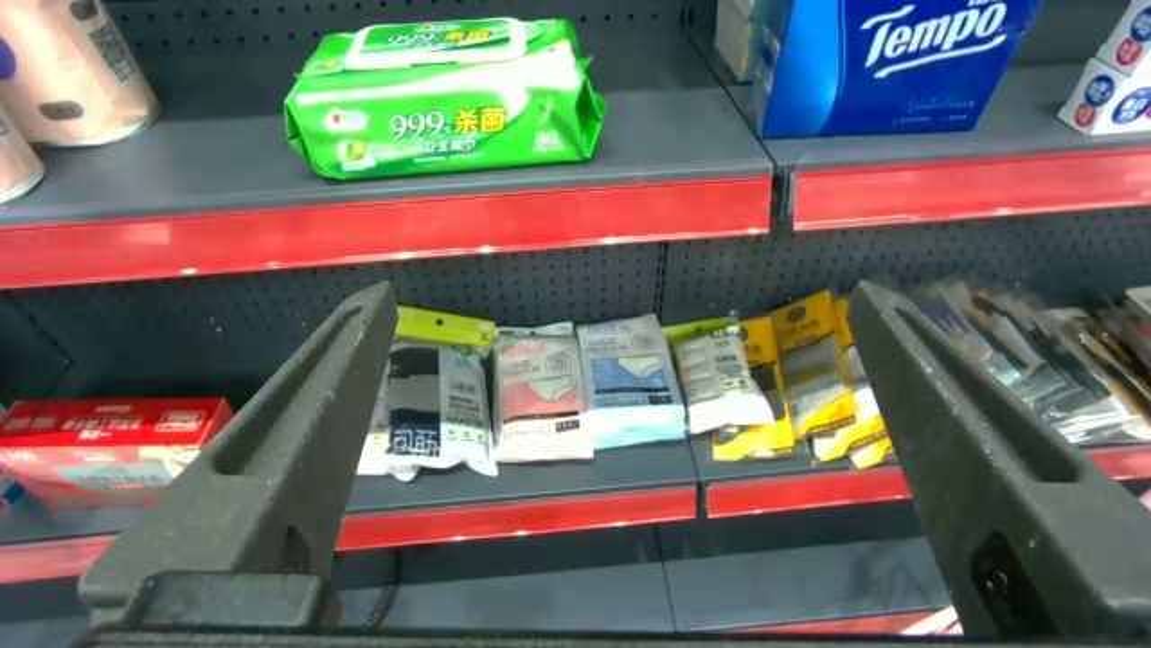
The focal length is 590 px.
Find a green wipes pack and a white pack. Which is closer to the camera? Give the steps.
Green wipes pack: pixel (461, 96), depth ≈ 36.6 cm
White pack: pixel (725, 398), depth ≈ 73.4 cm
Comparison: 36.6 < 73.4
Closer: green wipes pack
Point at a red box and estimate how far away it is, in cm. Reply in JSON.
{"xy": [94, 452], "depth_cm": 62.5}
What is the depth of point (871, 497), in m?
0.734
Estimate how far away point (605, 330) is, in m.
0.816
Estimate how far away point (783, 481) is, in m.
0.707
